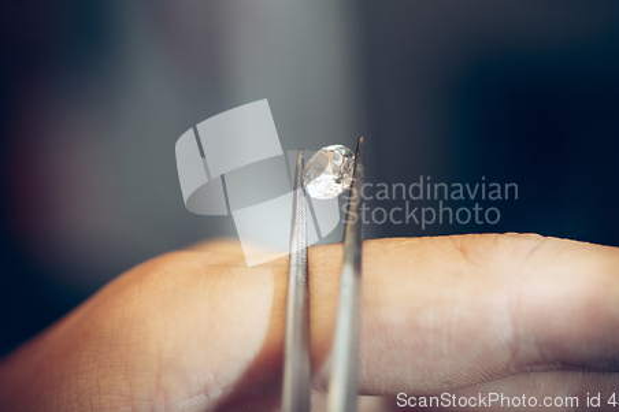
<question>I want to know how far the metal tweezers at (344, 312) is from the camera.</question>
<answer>approximately 5.4 cm</answer>
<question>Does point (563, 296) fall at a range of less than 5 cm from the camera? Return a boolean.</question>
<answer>false</answer>
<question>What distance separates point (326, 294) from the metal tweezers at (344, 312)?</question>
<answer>approximately 1.6 cm</answer>
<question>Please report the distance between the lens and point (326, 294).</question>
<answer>approximately 7.0 cm</answer>
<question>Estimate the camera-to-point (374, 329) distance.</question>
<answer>approximately 6.6 cm</answer>
